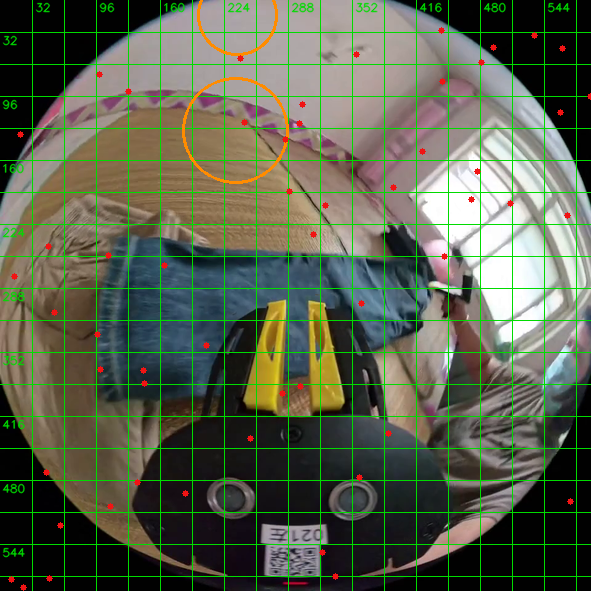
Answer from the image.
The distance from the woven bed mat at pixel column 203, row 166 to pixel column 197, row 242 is 44.7 centimetres.
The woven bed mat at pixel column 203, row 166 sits 44.7 centimetres from the camera.
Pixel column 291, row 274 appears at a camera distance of 38.5 centimetres.
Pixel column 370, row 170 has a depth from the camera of 193.5 centimetres.
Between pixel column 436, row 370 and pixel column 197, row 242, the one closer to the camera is pixel column 197, row 242.
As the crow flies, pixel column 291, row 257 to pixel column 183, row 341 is 30.1 centimetres.
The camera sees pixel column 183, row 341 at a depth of 19.1 centimetres.
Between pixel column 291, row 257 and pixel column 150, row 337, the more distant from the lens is pixel column 291, row 257.
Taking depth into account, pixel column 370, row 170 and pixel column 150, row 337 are 285.4 centimetres apart.
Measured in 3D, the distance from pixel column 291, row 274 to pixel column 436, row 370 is 86.2 centimetres.
